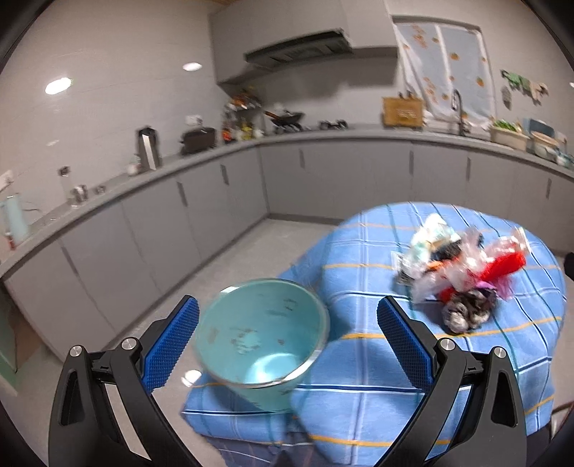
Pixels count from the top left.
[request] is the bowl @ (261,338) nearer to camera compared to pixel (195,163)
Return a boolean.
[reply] True
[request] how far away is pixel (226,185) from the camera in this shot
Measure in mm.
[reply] ~1556 millimetres.
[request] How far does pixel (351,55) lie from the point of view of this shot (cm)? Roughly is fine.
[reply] ~143 centimetres.
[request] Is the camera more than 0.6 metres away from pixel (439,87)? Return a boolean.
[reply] True
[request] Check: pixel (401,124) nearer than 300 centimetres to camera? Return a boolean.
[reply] True
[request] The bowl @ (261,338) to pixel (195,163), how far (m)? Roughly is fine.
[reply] ~1.18 metres.
